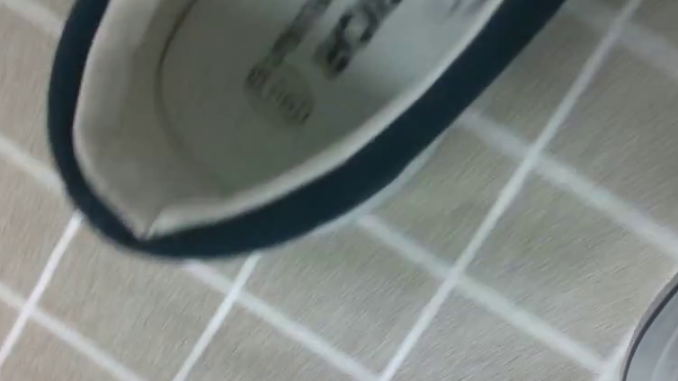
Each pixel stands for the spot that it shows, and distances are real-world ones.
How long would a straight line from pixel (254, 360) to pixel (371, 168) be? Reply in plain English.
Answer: Close to 9.9 cm.
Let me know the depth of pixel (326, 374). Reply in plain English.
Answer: 22.3 cm or so.
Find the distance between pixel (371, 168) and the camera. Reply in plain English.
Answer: 14.8 cm, roughly.
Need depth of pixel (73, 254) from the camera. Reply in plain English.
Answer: Roughly 23.7 cm.
